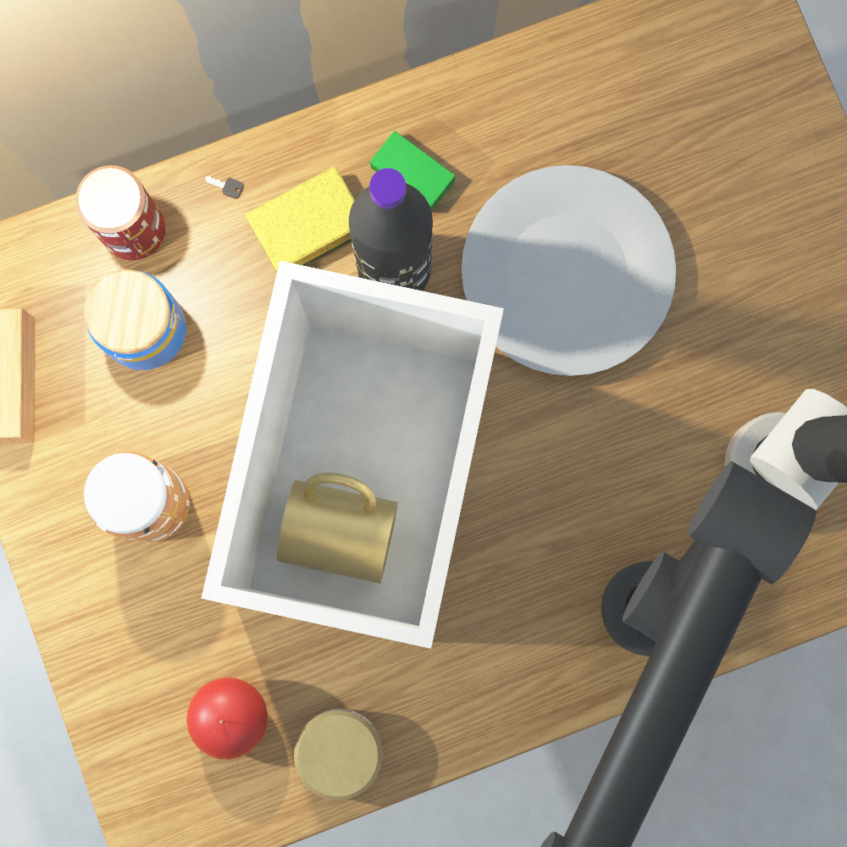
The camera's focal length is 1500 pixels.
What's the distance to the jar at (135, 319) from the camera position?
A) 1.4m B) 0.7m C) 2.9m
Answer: A)
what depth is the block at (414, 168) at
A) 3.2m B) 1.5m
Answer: B)
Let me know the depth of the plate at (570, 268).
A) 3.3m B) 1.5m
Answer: B)
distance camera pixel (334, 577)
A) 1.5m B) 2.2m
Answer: A)
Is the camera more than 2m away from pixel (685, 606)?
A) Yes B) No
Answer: B)
